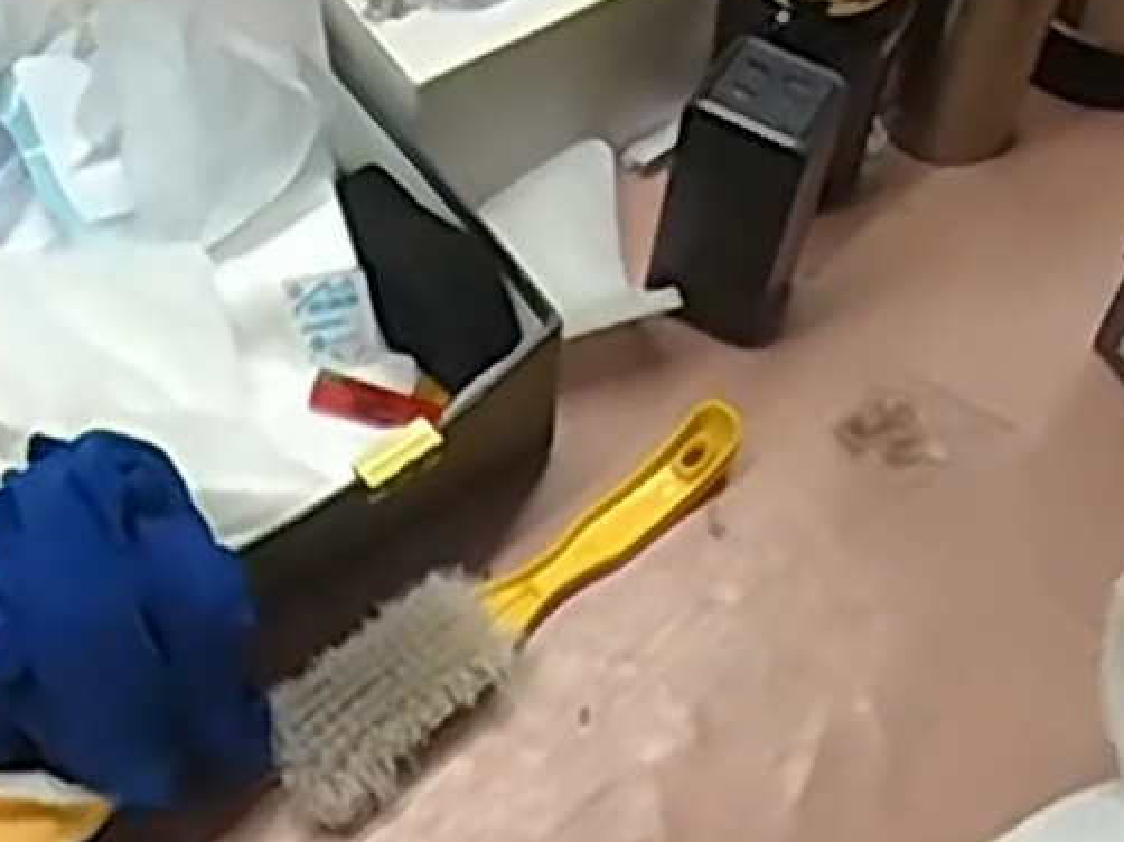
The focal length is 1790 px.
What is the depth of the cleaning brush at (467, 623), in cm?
71.1
